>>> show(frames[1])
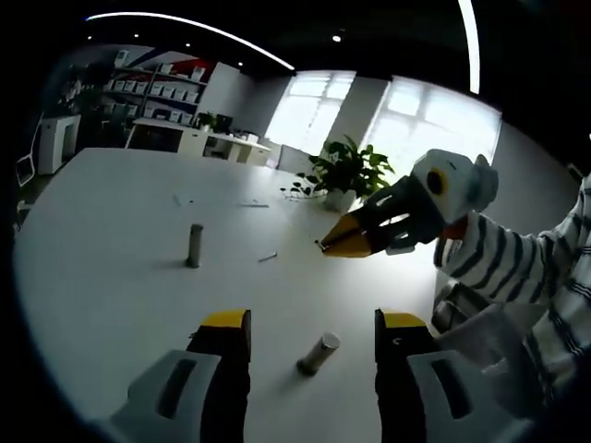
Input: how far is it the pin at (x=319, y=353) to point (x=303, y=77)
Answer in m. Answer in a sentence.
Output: Measured in 3D, the distance from the pin at (x=319, y=353) to point (x=303, y=77) is 4.59 m.
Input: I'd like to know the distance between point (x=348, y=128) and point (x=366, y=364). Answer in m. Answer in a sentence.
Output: Point (x=348, y=128) and point (x=366, y=364) are 2.98 m apart.
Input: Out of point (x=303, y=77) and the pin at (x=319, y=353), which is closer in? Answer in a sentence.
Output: Weighing point (x=303, y=77) against the pin at (x=319, y=353) for camera distance, the nearer is the pin at (x=319, y=353).
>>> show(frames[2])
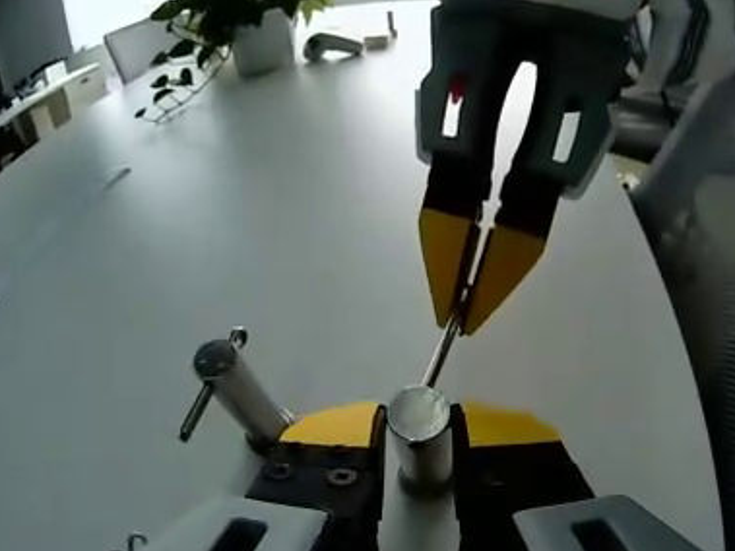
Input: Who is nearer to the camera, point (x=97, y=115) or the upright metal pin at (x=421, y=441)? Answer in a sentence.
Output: Depth-wise, of point (x=97, y=115) and the upright metal pin at (x=421, y=441), the nearer is the upright metal pin at (x=421, y=441).
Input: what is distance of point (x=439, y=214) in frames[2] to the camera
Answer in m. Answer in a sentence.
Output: Seen from the camera, point (x=439, y=214) in frames[2] lies at a depth of 0.15 m.
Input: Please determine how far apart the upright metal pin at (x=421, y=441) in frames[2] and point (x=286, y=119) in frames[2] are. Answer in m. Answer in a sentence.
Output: The real-world distance between the upright metal pin at (x=421, y=441) in frames[2] and point (x=286, y=119) in frames[2] is approximately 0.47 m.
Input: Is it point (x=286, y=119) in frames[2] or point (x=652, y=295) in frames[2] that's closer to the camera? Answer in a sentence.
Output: For point (x=286, y=119) in frames[2] versus point (x=652, y=295) in frames[2], closer to the camera is point (x=652, y=295) in frames[2].
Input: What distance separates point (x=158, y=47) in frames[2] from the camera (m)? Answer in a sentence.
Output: The range from the camera to point (x=158, y=47) in frames[2] is 1.32 m.
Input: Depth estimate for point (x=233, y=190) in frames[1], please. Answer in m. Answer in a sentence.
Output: Looking through the camera, point (x=233, y=190) in frames[1] is about 0.61 m away.
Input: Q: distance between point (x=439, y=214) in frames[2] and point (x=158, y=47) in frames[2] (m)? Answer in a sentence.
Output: Measured point to point, point (x=439, y=214) in frames[2] and point (x=158, y=47) in frames[2] are 1.71 m apart.
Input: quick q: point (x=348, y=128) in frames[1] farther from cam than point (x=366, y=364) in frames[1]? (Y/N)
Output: Y.
